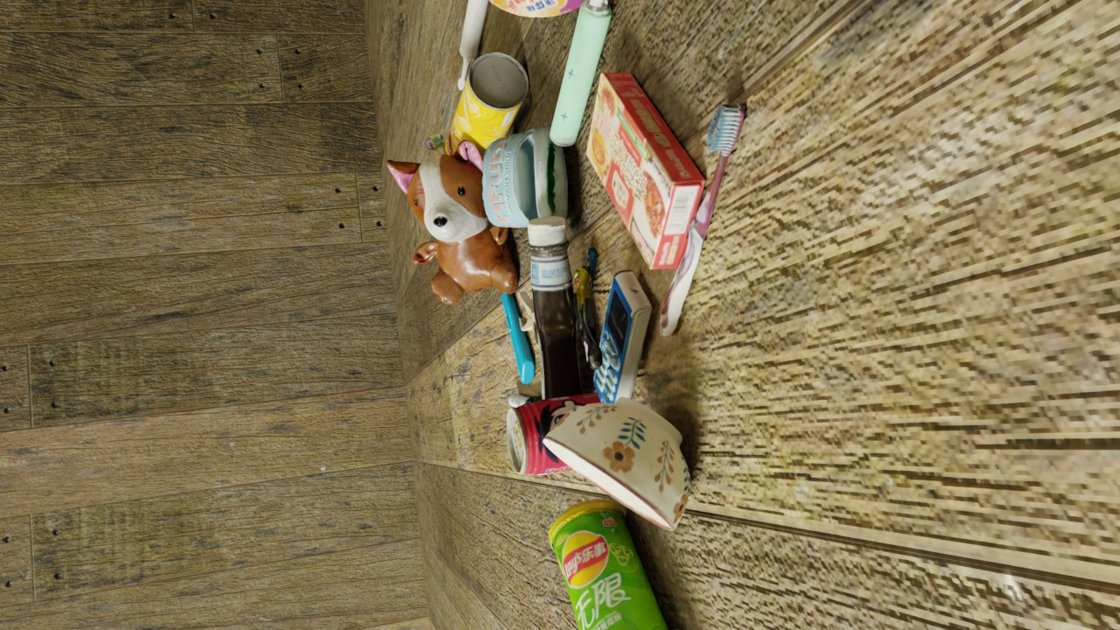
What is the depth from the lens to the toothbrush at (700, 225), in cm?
52.5
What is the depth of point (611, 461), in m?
0.556
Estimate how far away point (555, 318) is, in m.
0.742
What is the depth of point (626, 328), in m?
0.648
